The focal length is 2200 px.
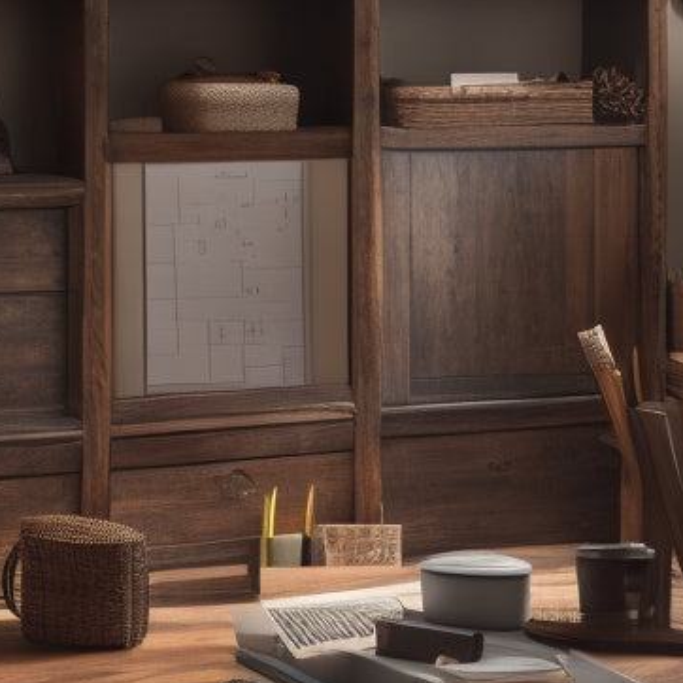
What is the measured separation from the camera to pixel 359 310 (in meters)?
4.70

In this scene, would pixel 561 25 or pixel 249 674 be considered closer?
pixel 249 674

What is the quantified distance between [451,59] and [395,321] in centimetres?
68

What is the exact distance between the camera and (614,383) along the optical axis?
3862 mm

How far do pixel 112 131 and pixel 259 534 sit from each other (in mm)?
903

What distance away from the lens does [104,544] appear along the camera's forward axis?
11.7 feet

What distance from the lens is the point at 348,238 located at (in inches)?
185

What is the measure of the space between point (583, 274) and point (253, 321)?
0.76 meters

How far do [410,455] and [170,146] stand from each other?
854mm

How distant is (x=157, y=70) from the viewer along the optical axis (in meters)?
4.85

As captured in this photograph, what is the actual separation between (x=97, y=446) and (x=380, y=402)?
0.62 meters

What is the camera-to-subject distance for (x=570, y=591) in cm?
400

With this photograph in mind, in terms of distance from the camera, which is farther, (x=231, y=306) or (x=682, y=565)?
(x=231, y=306)

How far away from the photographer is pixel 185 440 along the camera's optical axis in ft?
15.1

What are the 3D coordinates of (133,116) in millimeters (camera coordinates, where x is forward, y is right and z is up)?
(4857, -456, 494)

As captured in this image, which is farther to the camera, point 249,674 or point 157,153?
point 157,153

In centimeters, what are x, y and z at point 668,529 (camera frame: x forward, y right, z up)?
(378, 56, -32)

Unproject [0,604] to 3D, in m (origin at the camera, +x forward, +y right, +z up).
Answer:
(4.54, -0.69, -0.54)

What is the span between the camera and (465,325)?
4.82 m

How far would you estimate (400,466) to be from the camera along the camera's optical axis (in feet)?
15.7

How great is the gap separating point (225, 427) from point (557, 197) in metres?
0.89
